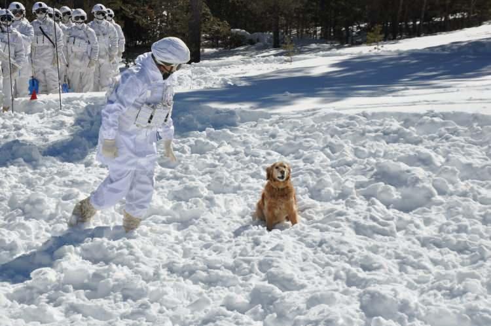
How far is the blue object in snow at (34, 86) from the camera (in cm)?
1326.6
